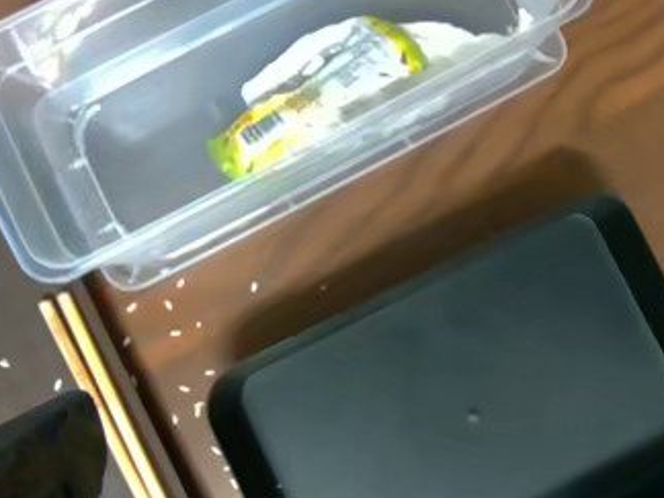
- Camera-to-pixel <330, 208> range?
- 0.425 m
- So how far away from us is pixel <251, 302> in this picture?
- 0.426 m
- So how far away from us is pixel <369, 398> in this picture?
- 0.412 m
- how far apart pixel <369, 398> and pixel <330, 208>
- 0.120 m
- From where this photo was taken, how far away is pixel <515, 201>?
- 0.414 m
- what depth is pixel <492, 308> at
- 0.408 m
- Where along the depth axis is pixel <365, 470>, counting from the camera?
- 0.410 m
